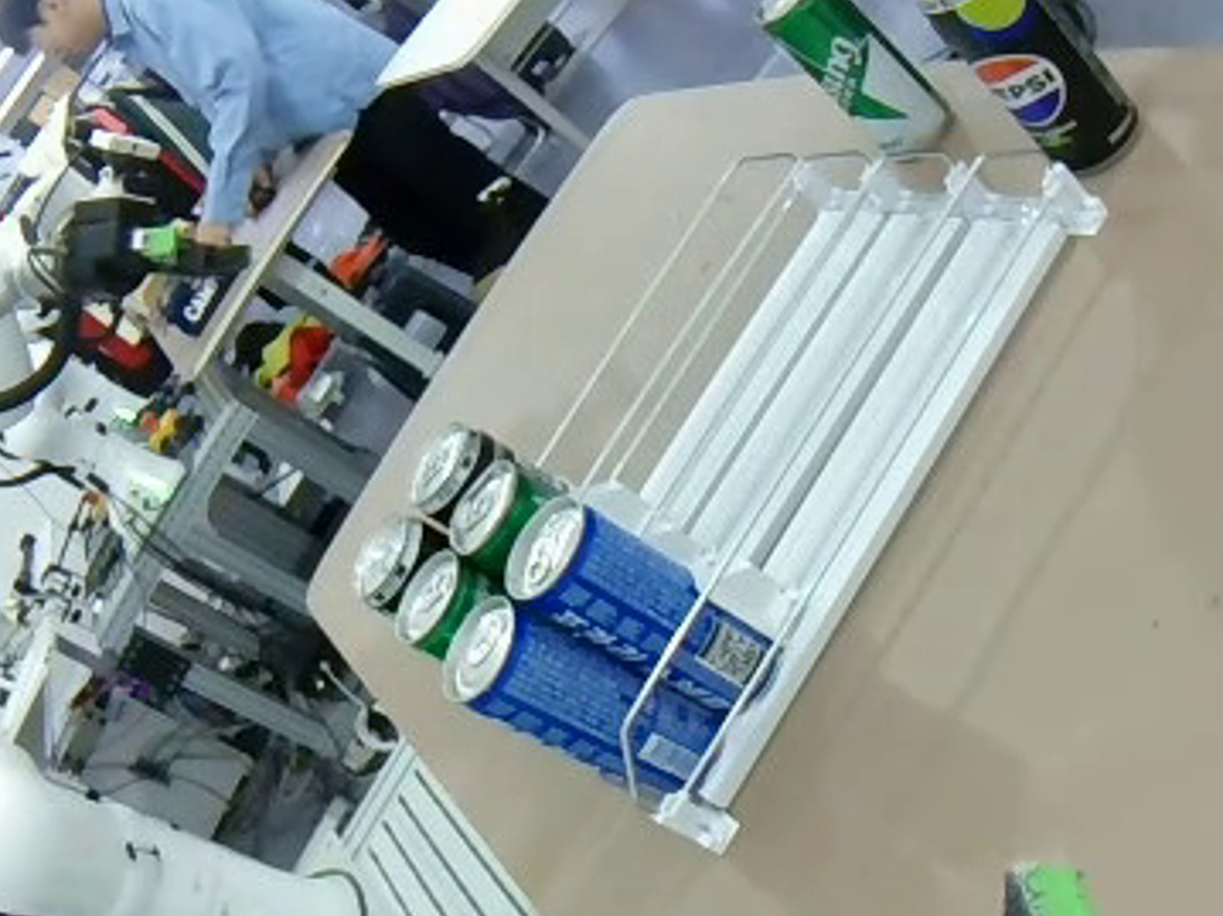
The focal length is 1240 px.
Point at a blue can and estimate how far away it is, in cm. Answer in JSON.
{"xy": [587, 577], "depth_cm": 53.1}
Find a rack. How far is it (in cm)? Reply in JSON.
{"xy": [798, 359], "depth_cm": 72.6}
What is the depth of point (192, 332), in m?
2.500
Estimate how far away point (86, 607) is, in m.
2.710
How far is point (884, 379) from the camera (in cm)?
65.7
